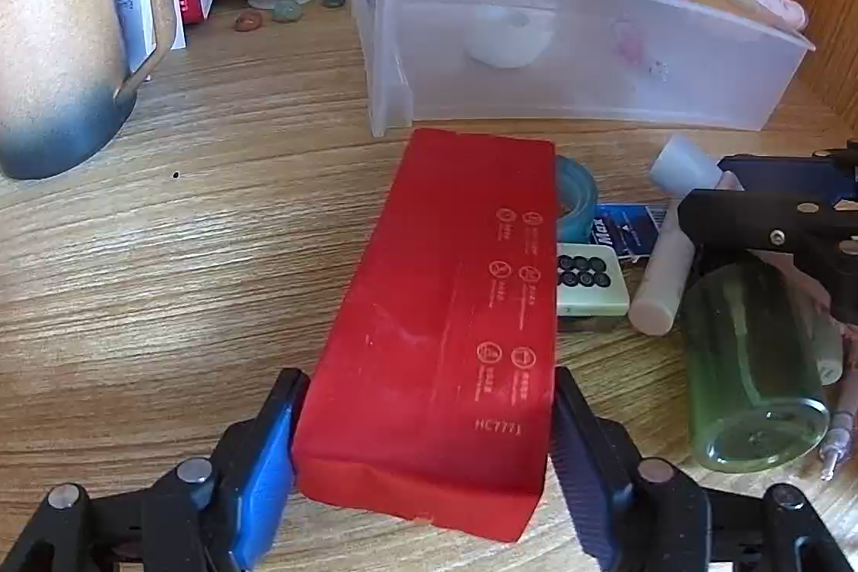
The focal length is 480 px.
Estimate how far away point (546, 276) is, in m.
0.122
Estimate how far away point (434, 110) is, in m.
0.201
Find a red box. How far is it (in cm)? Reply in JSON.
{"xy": [428, 398], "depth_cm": 9.9}
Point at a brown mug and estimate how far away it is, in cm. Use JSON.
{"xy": [38, 77], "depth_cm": 13.4}
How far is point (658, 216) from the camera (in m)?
0.173
